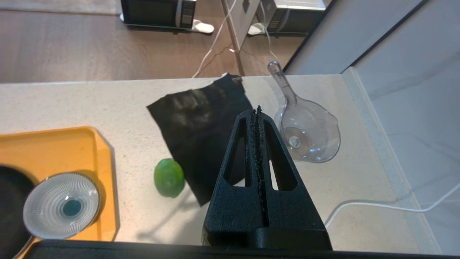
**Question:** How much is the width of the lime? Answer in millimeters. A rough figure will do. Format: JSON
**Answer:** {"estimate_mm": 61}

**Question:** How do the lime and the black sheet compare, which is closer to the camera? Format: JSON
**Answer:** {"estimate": "lime"}

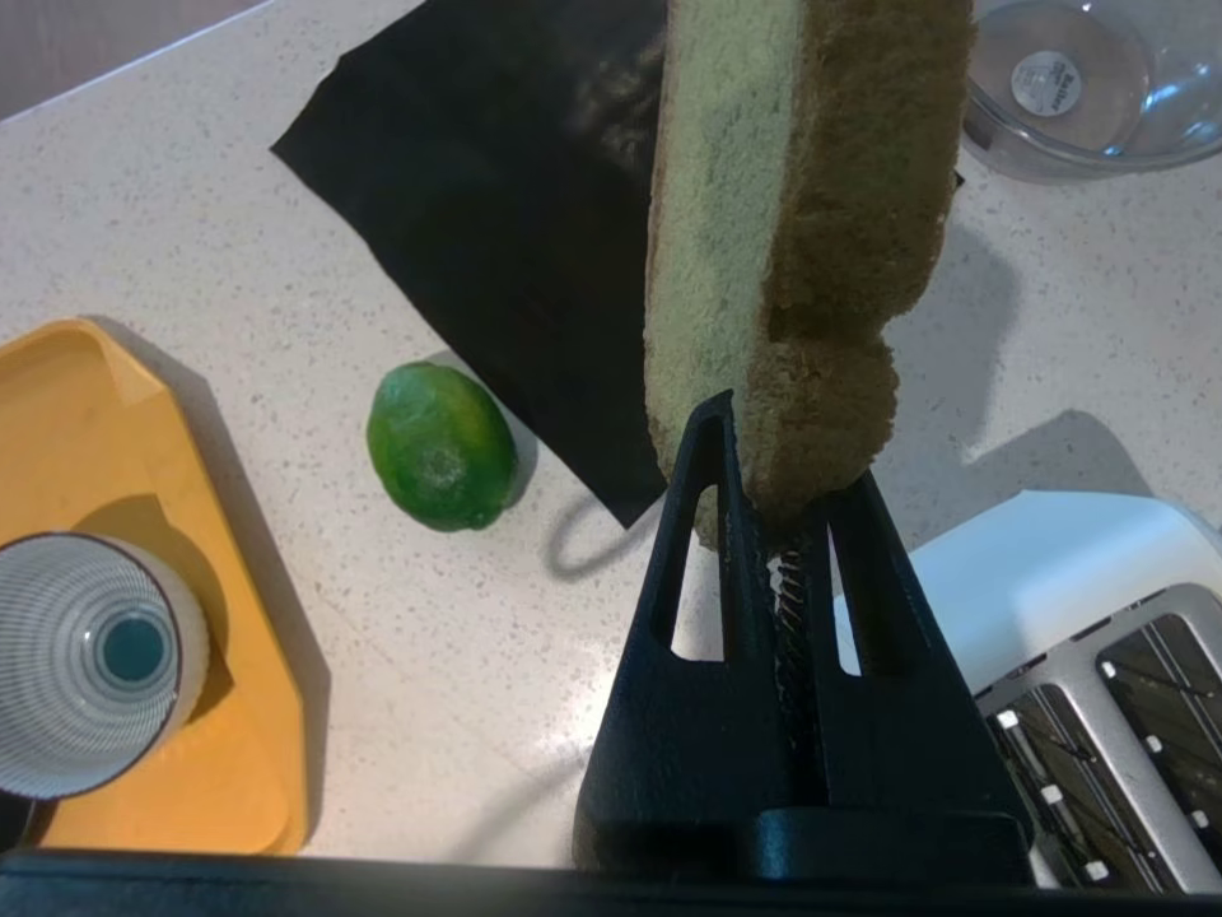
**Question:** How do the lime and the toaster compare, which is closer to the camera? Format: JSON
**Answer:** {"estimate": "toaster"}

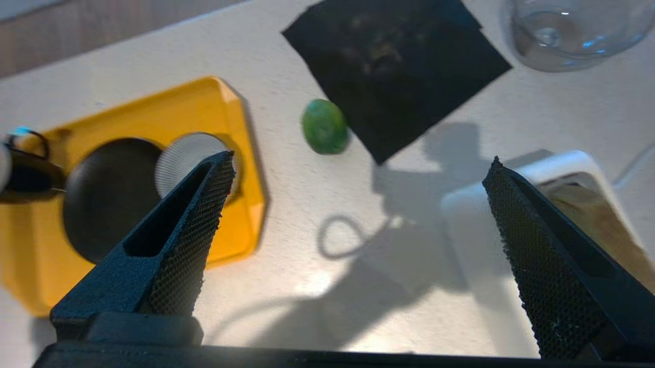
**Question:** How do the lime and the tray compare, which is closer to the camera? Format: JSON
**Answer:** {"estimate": "lime"}

